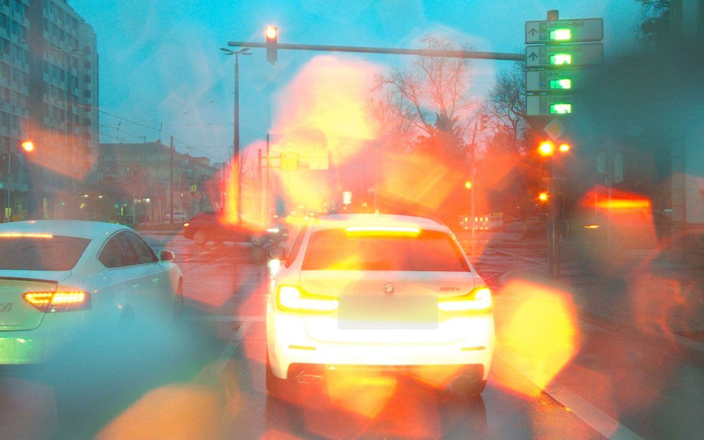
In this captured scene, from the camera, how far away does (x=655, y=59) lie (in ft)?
51.7

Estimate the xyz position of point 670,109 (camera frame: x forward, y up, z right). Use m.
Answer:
(15.86, 2.44, 7.35)

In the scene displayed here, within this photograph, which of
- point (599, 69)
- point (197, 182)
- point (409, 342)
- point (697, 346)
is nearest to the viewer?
point (409, 342)

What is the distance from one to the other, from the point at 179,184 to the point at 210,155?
9.72ft

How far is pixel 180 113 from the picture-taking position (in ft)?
156

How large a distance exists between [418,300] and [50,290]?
2.74 meters

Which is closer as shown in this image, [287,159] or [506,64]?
[506,64]

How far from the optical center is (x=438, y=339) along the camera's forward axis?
16.1 ft

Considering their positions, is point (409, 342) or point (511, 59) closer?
point (409, 342)

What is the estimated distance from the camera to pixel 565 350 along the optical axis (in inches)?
188

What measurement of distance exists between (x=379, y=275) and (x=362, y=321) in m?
0.34

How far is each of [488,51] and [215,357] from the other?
43.5ft

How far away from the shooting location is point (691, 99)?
59.4 ft

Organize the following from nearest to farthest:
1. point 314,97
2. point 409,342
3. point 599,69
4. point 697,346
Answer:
1. point 409,342
2. point 697,346
3. point 599,69
4. point 314,97

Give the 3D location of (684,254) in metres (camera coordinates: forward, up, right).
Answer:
(18.30, -0.87, 8.82)

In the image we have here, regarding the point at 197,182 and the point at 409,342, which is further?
the point at 197,182

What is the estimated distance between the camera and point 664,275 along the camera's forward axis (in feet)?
52.0

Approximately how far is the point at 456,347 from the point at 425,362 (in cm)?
24

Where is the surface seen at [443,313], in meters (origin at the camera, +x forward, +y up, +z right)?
(4.94, -0.64, 0.66)

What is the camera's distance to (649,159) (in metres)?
16.0

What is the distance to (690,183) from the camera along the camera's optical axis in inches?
716

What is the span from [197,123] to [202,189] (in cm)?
446

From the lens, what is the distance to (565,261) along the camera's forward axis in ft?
16.1
